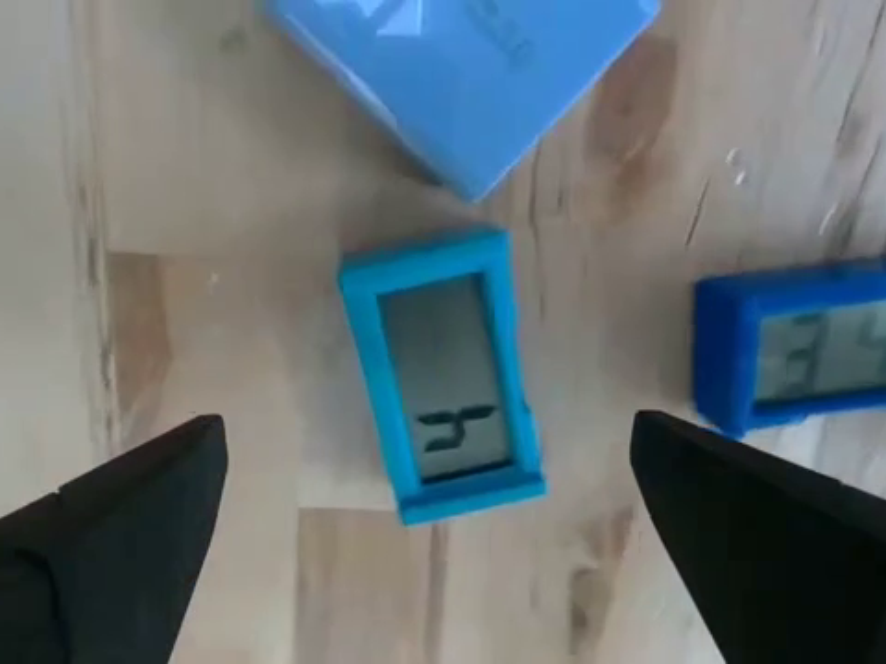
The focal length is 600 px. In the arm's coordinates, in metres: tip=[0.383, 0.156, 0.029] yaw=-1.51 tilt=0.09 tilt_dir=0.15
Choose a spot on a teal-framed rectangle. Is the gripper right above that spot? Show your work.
Teal-framed rectangle: at (469, 251)
Spot straight below the gripper: (432, 387)
Offset right in the picture ≈ 0.007 m
Offset up in the picture ≈ 0.031 m
Picture right, in the arm's axes = (cos(yaw), sin(yaw)) = (cos(-1.51), sin(-1.51)) = (0.061, -0.998)
Picture up, in the arm's axes = (-sin(yaw), cos(yaw)) = (0.998, 0.061)
Move = offset right × picture right + offset up × picture up = 0.007 × (0.061, -0.998) + 0.031 × (0.998, 0.061) = (0.031, -0.005) m
New position = tip + move = (0.383, 0.156) + (0.031, -0.005) = (0.414, 0.151) m
Distance to move = √(0.031² + (-0.005)²) = 0.031 m
Lined up (within 0.02 m)? 0.031 ≥ 0.02, so no
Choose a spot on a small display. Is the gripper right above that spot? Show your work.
Small display: at (879, 343)
Spot straight below the gripper: (432, 387)
Offset right in the picture ≈ 0.101 m
Offset up in the picture ≈ 0.009 m
Picture right, in the arm's axes = (cos(yaw), sin(yaw)) = (cos(-1.51), sin(-1.51)) = (0.061, -0.998)
Picture up, in the arm's axes = (-sin(yaw), cos(yaw)) = (0.998, 0.061)
Move = offset right × picture right + offset up × picture up = 0.101 × (0.061, -0.998) + 0.009 × (0.998, 0.061) = (0.015, -0.100) m
New position = tip + move = (0.383, 0.156) + (0.015, -0.100) = (0.398, 0.056) m
Distance to move = √(0.015² + (-0.100)²) = 0.101 m
Lined up (within 0.02 m)? 0.101 ≥ 0.02, so no
